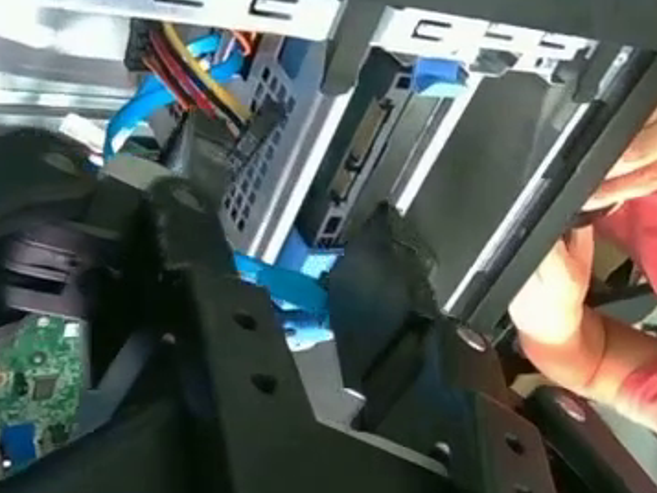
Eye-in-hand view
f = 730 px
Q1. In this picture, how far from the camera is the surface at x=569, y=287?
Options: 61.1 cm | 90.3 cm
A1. 61.1 cm

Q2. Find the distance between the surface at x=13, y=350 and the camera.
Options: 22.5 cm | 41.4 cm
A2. 41.4 cm

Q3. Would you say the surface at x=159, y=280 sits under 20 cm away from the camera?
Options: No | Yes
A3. Yes

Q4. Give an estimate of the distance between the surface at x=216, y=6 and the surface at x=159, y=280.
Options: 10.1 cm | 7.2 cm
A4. 7.2 cm

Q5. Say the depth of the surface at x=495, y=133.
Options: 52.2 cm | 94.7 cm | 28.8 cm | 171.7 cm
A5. 28.8 cm

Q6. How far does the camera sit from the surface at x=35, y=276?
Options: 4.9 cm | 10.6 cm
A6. 10.6 cm

